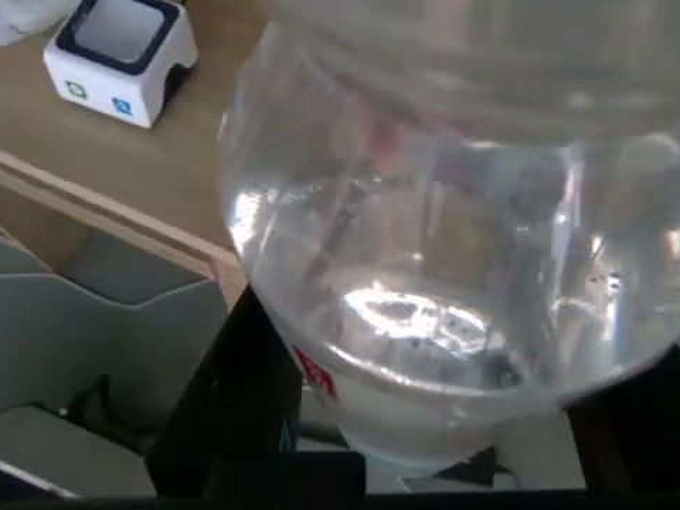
In this photo, does the point at (55, 102) lie less than 30 cm from the point the shot was taken from? Return JSON.
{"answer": false}
From the camera, how far is the point at (193, 111)? Answer in centimetres. Return JSON.
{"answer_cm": 49.9}
Estimate depth: the point at (132, 166). Answer in centimetres. Return JSON.
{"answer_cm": 46.7}
Determine whether the point at (75, 47) is positioned farther from the camera than the point at (156, 308). Return JSON.
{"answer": false}
